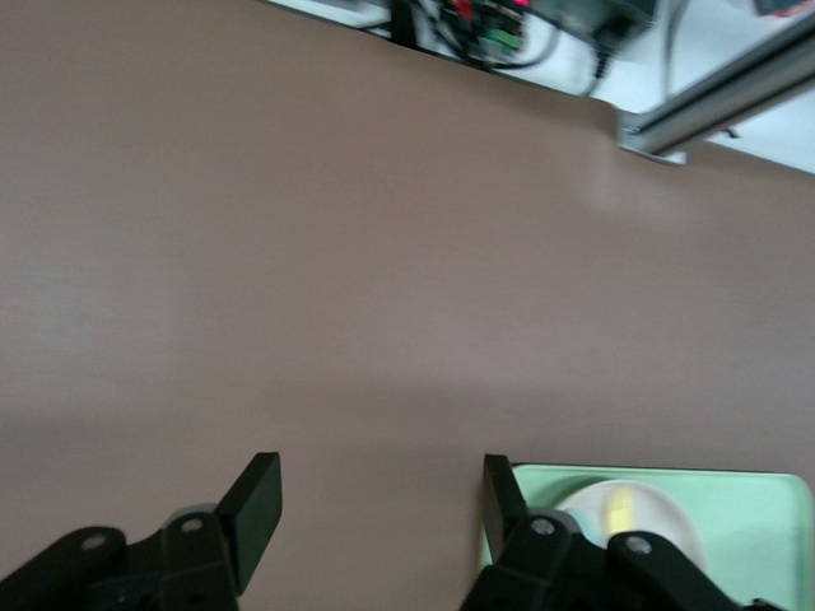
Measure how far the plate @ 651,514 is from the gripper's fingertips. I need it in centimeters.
Approximately 36.8 cm.
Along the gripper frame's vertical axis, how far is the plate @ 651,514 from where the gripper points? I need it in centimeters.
Down: 14.1 cm.
